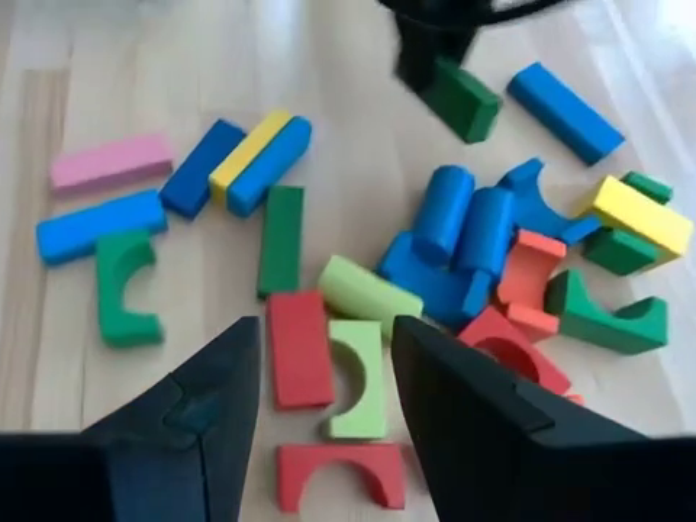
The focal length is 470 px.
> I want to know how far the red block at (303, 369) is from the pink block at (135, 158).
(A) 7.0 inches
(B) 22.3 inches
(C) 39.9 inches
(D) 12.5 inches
(A)
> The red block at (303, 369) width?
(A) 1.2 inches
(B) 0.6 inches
(A)
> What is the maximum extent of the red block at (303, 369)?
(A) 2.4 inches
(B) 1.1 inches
(A)
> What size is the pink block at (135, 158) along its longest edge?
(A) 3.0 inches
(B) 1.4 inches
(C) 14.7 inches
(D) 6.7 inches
(A)
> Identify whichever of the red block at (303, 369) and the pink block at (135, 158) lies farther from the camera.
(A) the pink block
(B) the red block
(A)
